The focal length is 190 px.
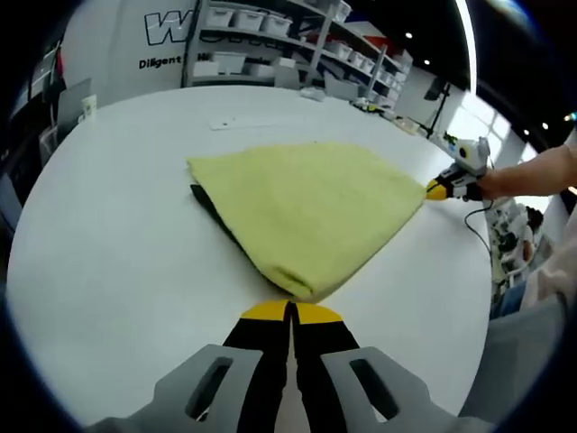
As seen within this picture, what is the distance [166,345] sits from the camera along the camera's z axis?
84mm

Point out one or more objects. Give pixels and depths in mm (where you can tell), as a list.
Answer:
- round white table (108, 271)
- thin strip (257, 123): 380 mm
- yellow folded garment (302, 203): 204 mm

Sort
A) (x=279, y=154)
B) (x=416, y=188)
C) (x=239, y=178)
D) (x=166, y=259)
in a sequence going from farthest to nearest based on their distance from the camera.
(x=416, y=188)
(x=279, y=154)
(x=239, y=178)
(x=166, y=259)

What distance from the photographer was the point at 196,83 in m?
1.547

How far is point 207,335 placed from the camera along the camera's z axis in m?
0.100

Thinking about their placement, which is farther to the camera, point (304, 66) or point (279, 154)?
point (304, 66)

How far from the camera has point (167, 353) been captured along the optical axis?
81 mm

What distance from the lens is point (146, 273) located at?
0.375 feet

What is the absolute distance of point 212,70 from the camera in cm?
137.5

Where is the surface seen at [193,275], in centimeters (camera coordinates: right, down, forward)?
(-7.6, 4.6, 12.8)

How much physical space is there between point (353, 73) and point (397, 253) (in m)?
4.098

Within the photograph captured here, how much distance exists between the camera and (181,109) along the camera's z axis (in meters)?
0.382

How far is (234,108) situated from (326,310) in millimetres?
513

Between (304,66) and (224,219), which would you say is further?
(304,66)

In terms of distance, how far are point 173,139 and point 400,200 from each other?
1.300 ft

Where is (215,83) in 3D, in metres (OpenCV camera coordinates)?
(-0.889, -1.544, 1.709)

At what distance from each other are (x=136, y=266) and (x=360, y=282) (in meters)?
0.196

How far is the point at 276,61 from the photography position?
1.765m
